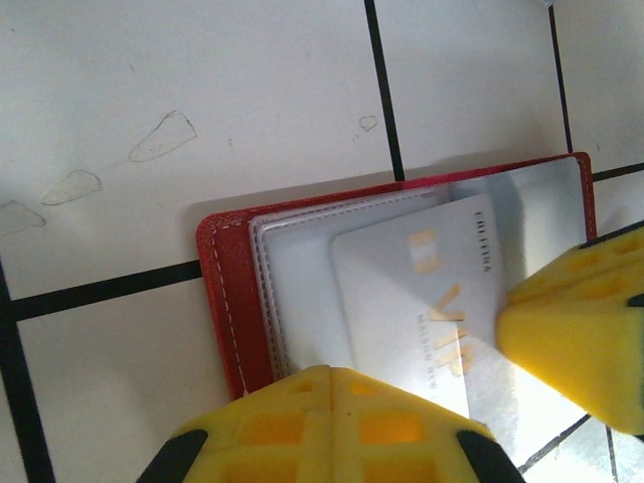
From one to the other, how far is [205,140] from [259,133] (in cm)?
1.3

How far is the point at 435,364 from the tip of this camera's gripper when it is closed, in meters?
0.04

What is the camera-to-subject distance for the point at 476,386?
4.69 inches

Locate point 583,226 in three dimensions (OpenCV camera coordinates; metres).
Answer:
(0.103, -0.007, 0.154)

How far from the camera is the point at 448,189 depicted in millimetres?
120

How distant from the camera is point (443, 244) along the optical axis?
0.11 meters

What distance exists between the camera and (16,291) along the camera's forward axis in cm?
7.2

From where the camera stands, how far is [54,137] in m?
0.07

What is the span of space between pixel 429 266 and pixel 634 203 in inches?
6.29

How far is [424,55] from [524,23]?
0.202ft

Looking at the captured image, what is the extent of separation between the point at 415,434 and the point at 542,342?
61 millimetres

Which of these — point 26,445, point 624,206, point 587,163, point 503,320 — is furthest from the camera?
point 624,206

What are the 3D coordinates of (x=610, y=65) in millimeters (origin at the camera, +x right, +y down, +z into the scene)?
(140, -86, 190)

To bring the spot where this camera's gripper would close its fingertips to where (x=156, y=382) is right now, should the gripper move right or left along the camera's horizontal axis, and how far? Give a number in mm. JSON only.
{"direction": "left", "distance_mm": 36}

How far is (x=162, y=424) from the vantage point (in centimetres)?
8.4

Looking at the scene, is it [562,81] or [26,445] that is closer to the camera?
[26,445]

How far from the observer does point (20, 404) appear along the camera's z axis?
0.235ft

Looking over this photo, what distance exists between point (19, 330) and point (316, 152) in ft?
0.24

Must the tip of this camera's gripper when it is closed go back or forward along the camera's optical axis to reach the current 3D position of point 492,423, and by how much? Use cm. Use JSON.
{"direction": "forward", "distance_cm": 3.0}

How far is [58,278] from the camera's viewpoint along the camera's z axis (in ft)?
0.25

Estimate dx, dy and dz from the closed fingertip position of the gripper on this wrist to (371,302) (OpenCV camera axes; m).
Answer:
(0.012, -0.019, 0.007)

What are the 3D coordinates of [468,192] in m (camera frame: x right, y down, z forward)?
(0.046, -0.016, 0.123)

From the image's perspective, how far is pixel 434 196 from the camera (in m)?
0.12

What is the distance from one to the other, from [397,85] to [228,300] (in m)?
0.08

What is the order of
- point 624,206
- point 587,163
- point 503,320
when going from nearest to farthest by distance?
1. point 503,320
2. point 587,163
3. point 624,206

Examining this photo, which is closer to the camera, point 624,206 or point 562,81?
point 562,81

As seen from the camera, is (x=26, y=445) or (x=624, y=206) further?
(x=624, y=206)
